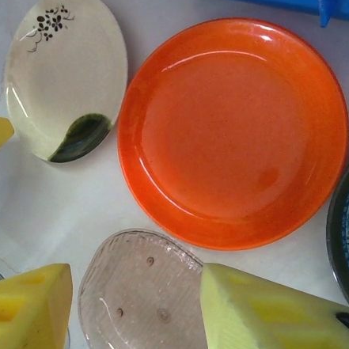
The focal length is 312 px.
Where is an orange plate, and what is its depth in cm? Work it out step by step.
Location: (233, 132)
Edges: (158, 224), (308, 43)
Size in pixels = √((308 - 158)² + (224 - 43)²) = 235 px
True size ≈ 14.9 cm
Depth = focal length · true size / size in pixels = 312 · 14.9 / 235 = 19.8 cm
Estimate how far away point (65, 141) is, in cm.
28.9
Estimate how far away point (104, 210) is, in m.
0.28
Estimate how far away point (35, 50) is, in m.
0.31
